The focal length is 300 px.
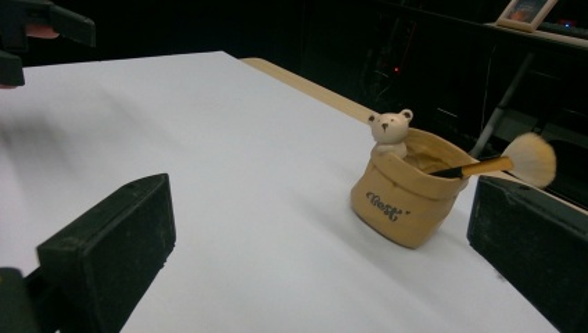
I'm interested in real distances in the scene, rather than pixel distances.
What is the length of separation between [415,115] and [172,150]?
5.791 feet

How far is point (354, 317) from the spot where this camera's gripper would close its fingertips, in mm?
134

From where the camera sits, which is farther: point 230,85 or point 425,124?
point 425,124

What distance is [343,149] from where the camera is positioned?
0.382 metres

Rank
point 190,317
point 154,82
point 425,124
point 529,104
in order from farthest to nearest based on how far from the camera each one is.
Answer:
point 425,124
point 529,104
point 154,82
point 190,317

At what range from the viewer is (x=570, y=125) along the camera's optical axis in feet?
4.034

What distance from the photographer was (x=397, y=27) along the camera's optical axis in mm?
1789

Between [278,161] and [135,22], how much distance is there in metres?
1.011

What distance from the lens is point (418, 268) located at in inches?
9.50

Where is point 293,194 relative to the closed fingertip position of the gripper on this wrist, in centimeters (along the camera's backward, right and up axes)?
(-18.4, -0.9, -2.2)

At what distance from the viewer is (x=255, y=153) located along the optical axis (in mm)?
349

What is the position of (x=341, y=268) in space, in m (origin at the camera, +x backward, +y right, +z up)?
(-0.232, 0.037, -0.079)

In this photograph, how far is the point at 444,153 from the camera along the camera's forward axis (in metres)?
0.260

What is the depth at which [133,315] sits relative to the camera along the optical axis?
18.5 centimetres

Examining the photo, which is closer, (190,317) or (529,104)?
(190,317)

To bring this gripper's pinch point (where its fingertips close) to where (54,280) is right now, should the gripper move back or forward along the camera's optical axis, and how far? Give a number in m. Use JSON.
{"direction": "back", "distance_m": 0.059}

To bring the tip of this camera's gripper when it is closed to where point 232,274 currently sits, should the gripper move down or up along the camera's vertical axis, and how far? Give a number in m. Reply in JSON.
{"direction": "down", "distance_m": 0.071}

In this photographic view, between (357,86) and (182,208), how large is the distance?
1.534m

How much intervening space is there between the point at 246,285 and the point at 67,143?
0.843 feet

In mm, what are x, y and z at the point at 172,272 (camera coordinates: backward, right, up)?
(-211, -85, -75)

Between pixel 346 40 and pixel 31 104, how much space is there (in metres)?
1.442

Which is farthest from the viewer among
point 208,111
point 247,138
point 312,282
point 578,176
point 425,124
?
point 425,124

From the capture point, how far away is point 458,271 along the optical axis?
24.4 cm

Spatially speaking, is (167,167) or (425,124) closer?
(167,167)

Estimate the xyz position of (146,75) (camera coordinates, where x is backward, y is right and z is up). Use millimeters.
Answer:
(-497, -244, 150)

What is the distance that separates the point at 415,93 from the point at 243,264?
1.840 m

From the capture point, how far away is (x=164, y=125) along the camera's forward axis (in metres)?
0.374
